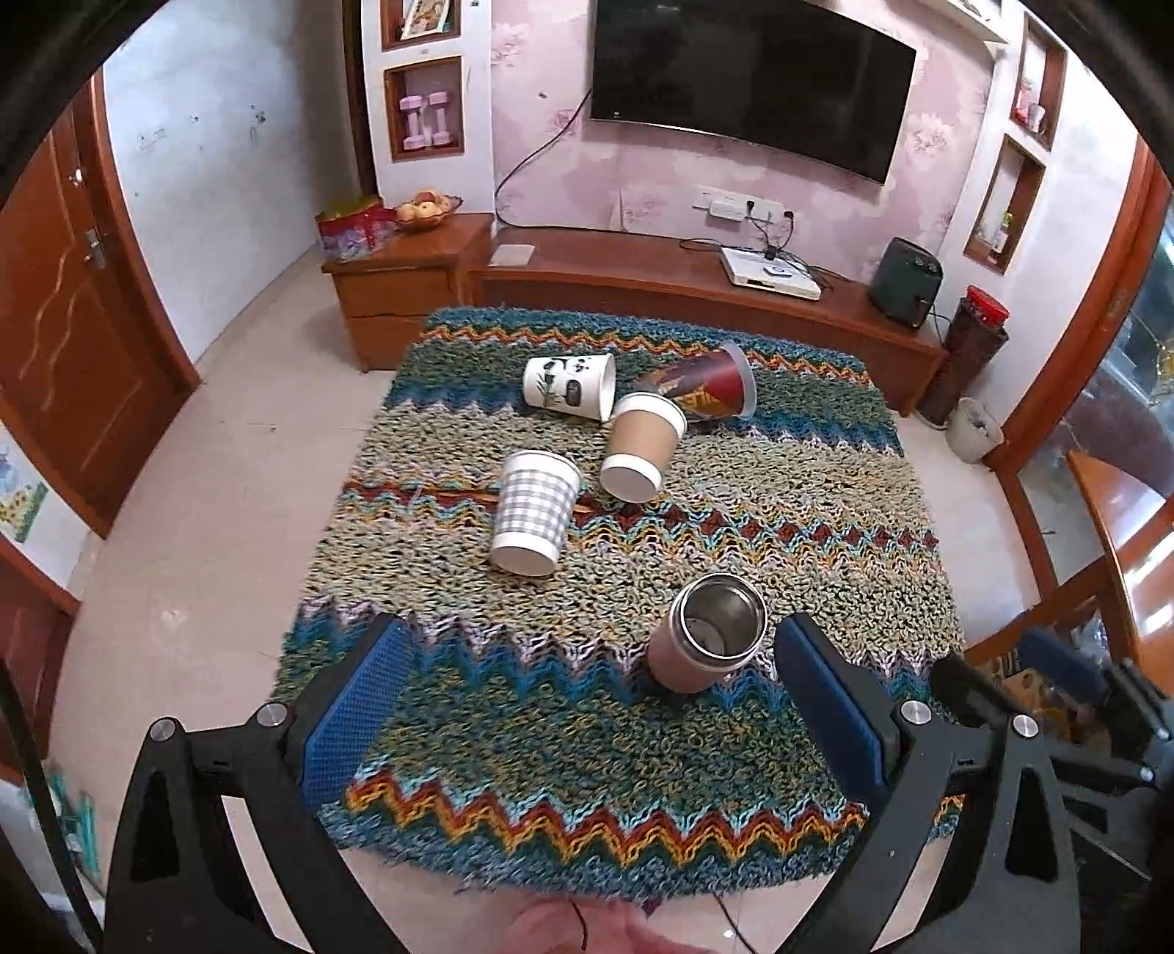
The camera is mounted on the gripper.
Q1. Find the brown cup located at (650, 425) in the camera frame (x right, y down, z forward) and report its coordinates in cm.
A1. (5.5, -5.7, 39.3)

